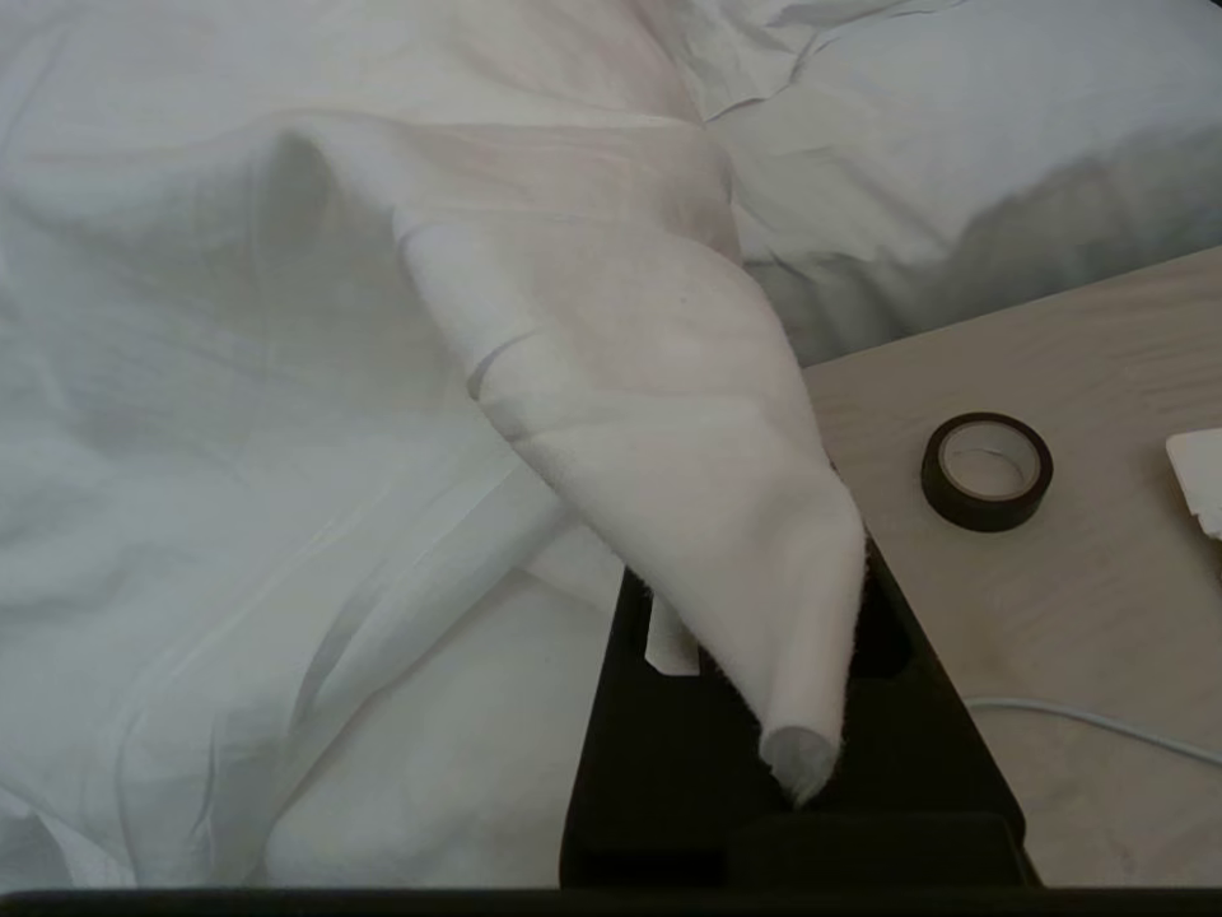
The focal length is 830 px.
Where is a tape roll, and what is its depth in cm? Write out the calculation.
Pixel: (985, 469)
Endpoints: (925, 451), (1043, 491)
Size in the image = sqrt((1043 - 925)^2 + (491 - 451)^2) = 125 px
Real size: about 5.4 cm
Depth = focal length * real size / size in the image = 830 * 5.4 / 125 = 35.9 cm
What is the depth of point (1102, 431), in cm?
40.6
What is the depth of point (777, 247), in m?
0.444
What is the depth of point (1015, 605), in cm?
35.5
